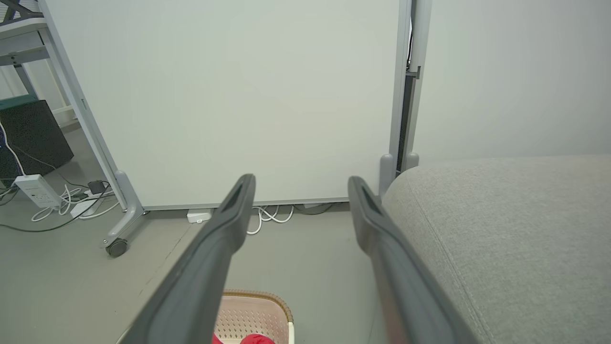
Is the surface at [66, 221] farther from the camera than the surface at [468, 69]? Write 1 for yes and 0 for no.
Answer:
1
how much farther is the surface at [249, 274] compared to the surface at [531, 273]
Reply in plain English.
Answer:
With the surface at [531, 273] set to zero depth, the surface at [249, 274] sits at 45.8 centimeters.
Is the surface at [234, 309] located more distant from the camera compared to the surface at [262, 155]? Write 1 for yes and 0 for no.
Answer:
0
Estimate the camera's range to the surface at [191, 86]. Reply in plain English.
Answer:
The depth at the surface at [191, 86] is 68.0 centimeters.
